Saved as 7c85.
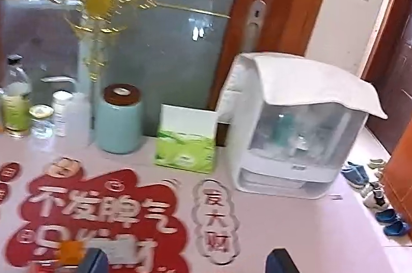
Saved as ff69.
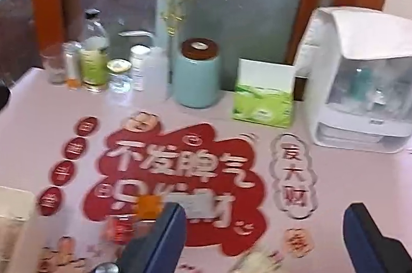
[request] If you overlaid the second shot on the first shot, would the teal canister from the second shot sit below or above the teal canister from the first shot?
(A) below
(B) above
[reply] (B) above
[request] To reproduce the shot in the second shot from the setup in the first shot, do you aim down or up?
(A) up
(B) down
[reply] (B) down
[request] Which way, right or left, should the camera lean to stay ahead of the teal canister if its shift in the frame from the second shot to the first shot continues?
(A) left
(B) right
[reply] (A) left
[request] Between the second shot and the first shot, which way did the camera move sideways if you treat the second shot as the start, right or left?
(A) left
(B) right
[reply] (B) right
